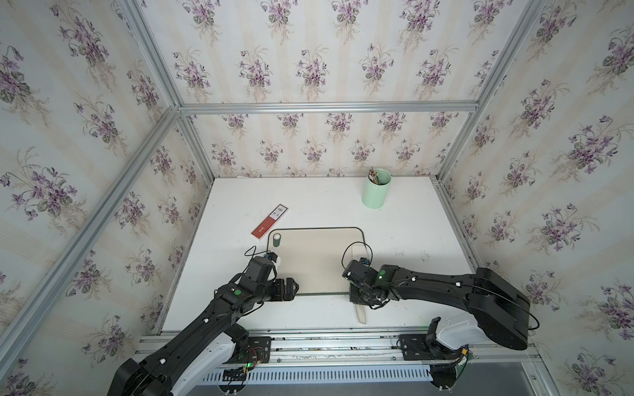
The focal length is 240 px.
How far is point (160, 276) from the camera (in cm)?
87.3
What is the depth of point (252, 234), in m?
1.007
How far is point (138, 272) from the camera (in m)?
0.771
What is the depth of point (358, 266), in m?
0.678
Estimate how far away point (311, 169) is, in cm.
123.7
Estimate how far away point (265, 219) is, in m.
1.052
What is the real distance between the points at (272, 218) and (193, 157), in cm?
47.2
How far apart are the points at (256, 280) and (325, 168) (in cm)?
74.0
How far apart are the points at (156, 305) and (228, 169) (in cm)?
65.9
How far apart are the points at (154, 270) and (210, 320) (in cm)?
47.5
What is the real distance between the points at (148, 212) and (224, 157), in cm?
45.3
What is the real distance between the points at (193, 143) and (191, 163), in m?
0.093
